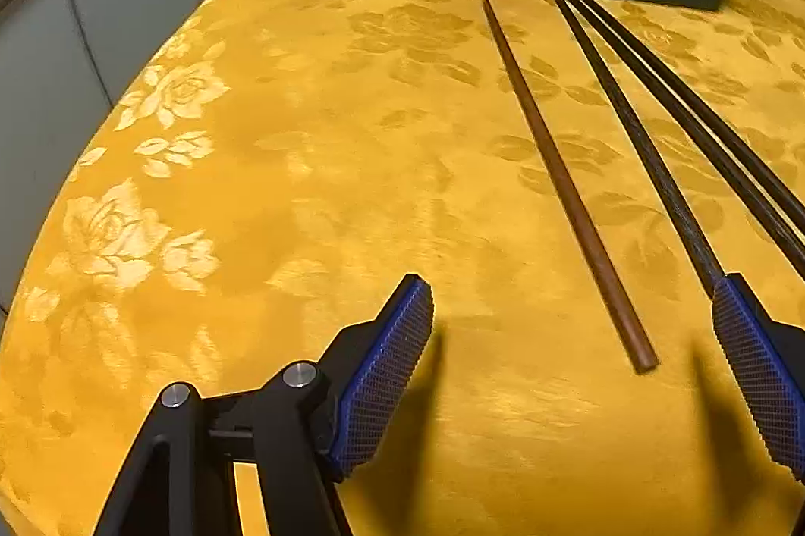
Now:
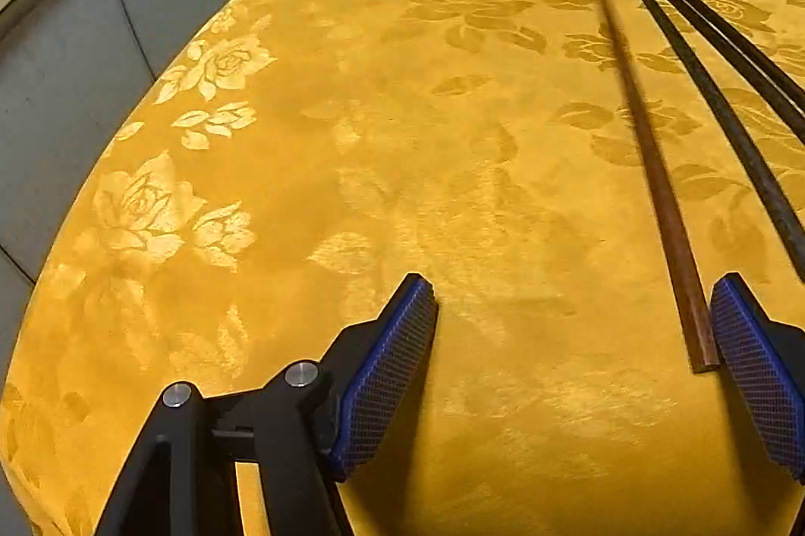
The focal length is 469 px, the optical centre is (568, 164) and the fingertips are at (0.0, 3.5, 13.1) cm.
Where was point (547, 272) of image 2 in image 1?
[479, 293]
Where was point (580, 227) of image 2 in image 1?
[508, 252]
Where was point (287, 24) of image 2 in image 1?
[240, 52]
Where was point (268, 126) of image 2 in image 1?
[226, 156]
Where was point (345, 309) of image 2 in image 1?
[305, 329]
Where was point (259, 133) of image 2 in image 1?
[217, 162]
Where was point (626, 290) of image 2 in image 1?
[549, 308]
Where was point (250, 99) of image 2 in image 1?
[208, 129]
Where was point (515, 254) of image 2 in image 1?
[451, 277]
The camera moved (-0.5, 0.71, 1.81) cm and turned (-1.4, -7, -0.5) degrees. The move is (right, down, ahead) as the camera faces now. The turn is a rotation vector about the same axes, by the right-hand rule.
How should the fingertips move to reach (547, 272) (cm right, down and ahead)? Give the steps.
Match in image 1: (479, 293)
Lens distortion: too large to triangulate
Estimated depth ≈ 13.3 cm
Right of the camera = (x - centre x) · depth / focal length = (547 - 568) · 13.3 / 469 = -0.6 cm
Down from the camera = (y - centre y) · depth / focal length = (272 - 164) · 13.3 / 469 = 3.1 cm
From the fingertips = (right, down, depth) - fingertips = (-0.6, 3.1, 13.3) - (0.0, 3.5, 13.1) = (-0.6, -0.4, 0.2) cm
Between the fingers? yes
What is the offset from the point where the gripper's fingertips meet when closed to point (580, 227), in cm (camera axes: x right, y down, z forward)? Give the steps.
Match in image 1: (508, 252)
Lens distortion: small
Corrected for the turn = (508, 252) rotated by (1.4, 7, 0.5) degrees = (565, 239)
Parallax in x = 565 - 580 = -15 px
Pixels from centre = 565 - 568 = -3 px
Depth = (focal length · move right - pixels from centre · move ahead) / parallax = (469 · (-0.5) - (-3) · 1.81) / (-15) = (-234.5 - (-5.43)) / (-15) = -229.07 / (-15) = 15.3 cm
Right of the camera = (x - centre x) · depth / focal length = (580 - 568) · 15.3 / 469 = 0.4 cm
Down from the camera = (y - centre y) · depth / focal length = (227 - 164) · 15.3 / 469 = 2.1 cm
From the fingertips = (right, down, depth) - fingertips = (0.4, 2.1, 15.3) - (0.0, 3.5, 13.1) = (0.4, -1.4, 2.2) cm
Between the fingers? no
